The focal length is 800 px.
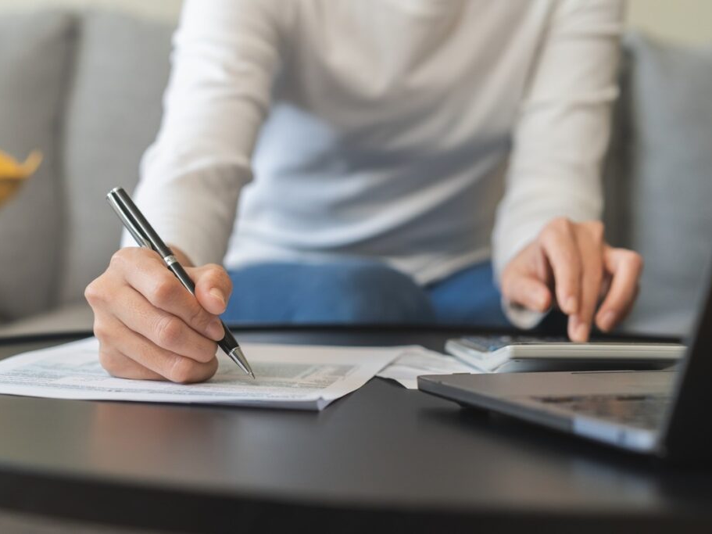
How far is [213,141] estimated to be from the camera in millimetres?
916

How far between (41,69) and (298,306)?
112 cm

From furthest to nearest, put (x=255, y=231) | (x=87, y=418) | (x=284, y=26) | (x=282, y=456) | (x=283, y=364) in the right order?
(x=255, y=231), (x=284, y=26), (x=283, y=364), (x=87, y=418), (x=282, y=456)

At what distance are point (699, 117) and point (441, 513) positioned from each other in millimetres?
1632

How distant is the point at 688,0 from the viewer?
77.3 inches

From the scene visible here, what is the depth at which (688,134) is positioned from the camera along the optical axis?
167 cm

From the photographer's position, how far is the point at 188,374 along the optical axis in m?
0.50

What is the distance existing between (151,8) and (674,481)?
6.29 feet

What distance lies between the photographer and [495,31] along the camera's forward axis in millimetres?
1286

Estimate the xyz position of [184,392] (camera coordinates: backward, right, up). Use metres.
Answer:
(-0.46, -0.10, -0.07)

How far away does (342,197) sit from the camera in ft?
4.21

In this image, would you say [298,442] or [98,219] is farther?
[98,219]

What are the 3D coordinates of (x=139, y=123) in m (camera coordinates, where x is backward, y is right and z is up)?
(-1.69, -0.46, 0.30)

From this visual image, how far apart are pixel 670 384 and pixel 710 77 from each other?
4.79ft

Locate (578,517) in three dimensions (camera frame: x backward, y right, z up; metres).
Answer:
(-0.25, 0.07, -0.08)

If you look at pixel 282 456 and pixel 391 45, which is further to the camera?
pixel 391 45

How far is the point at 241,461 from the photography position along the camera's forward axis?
1.04ft

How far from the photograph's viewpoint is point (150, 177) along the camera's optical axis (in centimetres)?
86

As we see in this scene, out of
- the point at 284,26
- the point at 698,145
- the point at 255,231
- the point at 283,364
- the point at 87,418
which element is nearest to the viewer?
the point at 87,418

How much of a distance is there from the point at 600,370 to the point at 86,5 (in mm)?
1732

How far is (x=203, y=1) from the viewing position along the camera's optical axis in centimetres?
103

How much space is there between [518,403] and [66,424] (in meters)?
0.22

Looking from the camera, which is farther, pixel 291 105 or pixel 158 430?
pixel 291 105
